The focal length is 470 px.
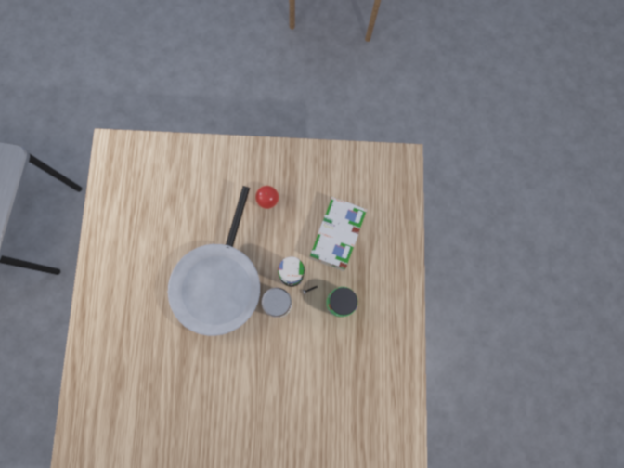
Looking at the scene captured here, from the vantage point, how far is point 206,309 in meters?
1.26

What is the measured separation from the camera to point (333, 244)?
124.9cm

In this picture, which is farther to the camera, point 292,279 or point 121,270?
point 121,270

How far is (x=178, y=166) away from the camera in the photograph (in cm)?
133.3

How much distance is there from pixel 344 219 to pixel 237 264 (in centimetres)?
31.7

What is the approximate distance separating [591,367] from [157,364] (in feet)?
6.09

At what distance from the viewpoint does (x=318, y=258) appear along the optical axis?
1.24 meters

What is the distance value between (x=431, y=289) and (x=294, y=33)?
1.40 m

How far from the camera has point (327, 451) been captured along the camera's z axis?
1.20m

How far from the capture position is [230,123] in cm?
220.9

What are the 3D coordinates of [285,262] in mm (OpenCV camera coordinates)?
(-65, 70, 1150)

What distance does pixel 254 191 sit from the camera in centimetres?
132.8

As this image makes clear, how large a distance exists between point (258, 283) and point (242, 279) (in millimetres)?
64

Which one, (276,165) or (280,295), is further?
(276,165)

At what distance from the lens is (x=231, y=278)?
1.27m

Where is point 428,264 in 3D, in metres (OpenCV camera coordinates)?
(0.529, 0.137, 2.117)

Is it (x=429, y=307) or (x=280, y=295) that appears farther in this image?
(x=429, y=307)
